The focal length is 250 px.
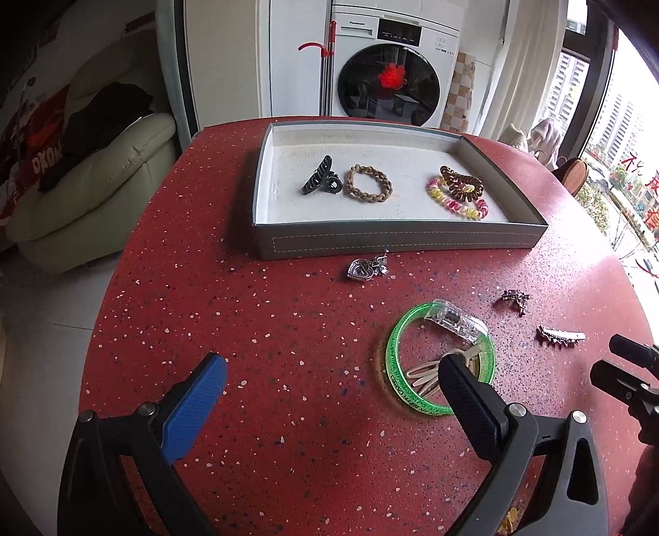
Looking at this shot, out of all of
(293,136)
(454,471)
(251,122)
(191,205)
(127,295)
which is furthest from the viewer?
(251,122)

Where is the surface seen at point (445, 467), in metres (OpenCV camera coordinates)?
(0.067, 0.109, 0.110)

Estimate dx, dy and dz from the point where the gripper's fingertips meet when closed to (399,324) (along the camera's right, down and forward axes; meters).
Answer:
(0.041, -0.009, 0.019)

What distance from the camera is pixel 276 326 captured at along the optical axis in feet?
0.53

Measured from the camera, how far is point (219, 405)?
0.13m

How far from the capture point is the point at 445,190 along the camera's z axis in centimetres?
25.8

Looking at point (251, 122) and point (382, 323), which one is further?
point (251, 122)

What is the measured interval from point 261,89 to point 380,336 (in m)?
0.94

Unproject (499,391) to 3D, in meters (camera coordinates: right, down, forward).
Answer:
(0.116, 0.076, 0.137)

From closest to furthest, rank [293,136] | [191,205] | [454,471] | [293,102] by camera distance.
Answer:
[454,471] < [191,205] < [293,136] < [293,102]

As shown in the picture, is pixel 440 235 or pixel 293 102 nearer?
pixel 440 235

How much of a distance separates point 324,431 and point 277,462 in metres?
0.03

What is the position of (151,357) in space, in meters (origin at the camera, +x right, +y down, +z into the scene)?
(-0.128, 0.053, 0.140)

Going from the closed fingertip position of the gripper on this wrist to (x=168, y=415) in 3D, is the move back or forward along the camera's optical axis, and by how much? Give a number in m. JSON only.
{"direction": "back", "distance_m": 0.070}

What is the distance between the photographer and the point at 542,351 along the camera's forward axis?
153mm

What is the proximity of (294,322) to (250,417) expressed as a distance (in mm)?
67

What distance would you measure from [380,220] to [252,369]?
0.421 ft

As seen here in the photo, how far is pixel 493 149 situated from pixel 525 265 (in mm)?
338

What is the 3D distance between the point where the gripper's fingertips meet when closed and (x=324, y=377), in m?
0.03

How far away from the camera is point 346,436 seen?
0.12m

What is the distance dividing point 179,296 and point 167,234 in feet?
0.27

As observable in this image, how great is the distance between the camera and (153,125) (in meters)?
0.60

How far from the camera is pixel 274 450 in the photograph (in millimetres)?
116

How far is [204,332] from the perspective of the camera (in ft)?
0.51

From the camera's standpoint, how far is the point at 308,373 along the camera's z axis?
0.14 meters

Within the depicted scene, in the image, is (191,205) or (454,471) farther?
(191,205)

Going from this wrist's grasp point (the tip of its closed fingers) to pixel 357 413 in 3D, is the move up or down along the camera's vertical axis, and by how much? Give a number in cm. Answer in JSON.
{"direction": "down", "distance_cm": 4.0}
